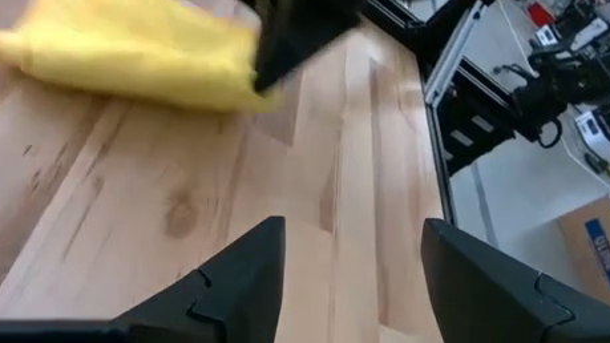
Question: In terms of distance to the camera, which is greater: pixel 597,226 or pixel 436,335? Tell me briefly.
Answer: Looks like pixel 597,226.

Question: distance pixel 608,152 and pixel 436,335
I need it in cm. Tell me briefly.
Answer: Straight line: 486.6 centimetres.

Question: Check which of pixel 144,121 and pixel 79,55 is farther from the camera. Answer in a sentence.
Answer: Pixel 144,121, it's more distant.

